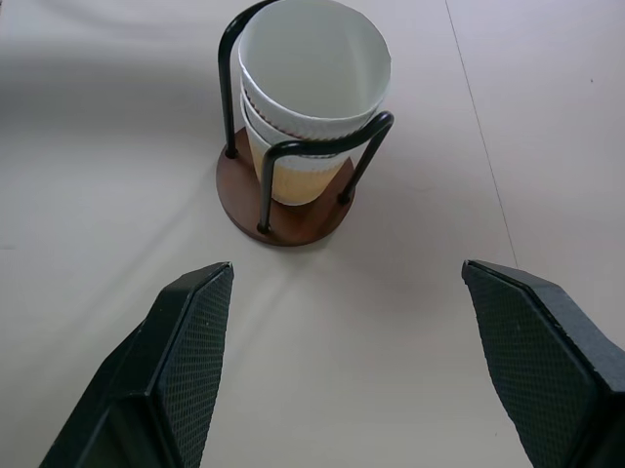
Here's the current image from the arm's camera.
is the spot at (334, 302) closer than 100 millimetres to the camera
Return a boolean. false
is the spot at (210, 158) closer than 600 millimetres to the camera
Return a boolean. true
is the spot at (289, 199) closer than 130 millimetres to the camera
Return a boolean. false
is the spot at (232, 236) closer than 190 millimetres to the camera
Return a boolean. false
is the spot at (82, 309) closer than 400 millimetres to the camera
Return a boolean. true
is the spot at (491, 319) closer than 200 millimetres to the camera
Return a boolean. true
